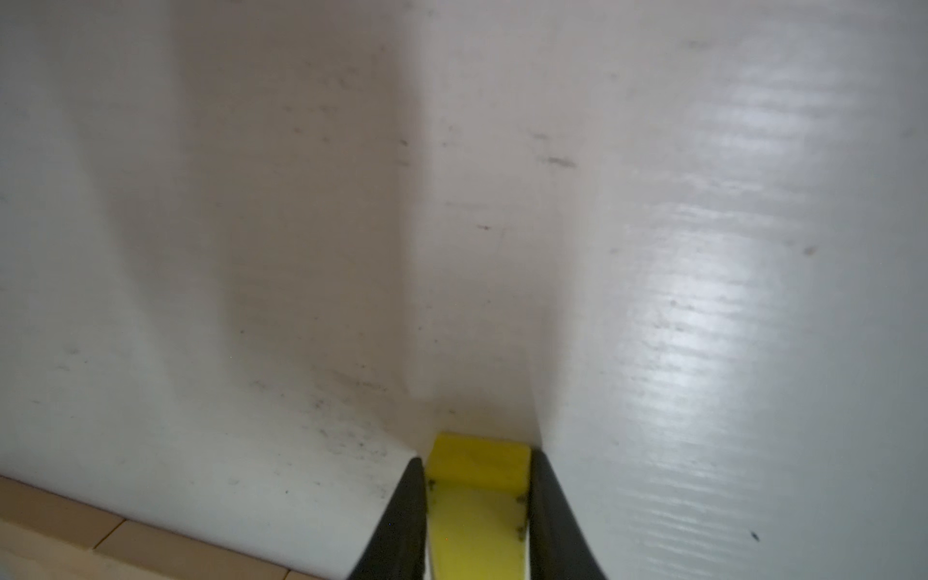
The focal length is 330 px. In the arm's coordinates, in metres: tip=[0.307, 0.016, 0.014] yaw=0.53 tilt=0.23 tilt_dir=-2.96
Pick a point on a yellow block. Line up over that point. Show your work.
Yellow block: at (475, 470)
Spot straight below the gripper: (471, 470)
Offset right in the picture ≈ 0.001 m
Offset up in the picture ≈ 0.006 m
Picture right, in the arm's axes = (cos(yaw), sin(yaw)) = (cos(0.53), sin(0.53)) = (0.863, 0.506)
Picture up, in the arm's axes = (-sin(yaw), cos(yaw)) = (-0.506, 0.863)
Move = offset right × picture right + offset up × picture up = 0.001 × (0.863, 0.506) + 0.006 × (-0.506, 0.863) = (-0.002, 0.006) m
Target = tip + move = (0.307, 0.016) + (-0.002, 0.006) = (0.305, 0.022) m
Distance to move = √((-0.002)² + 0.006²) = 0.006 m
Lined up before moving (within 0.02 m)? 0.006 < 0.02, so yes
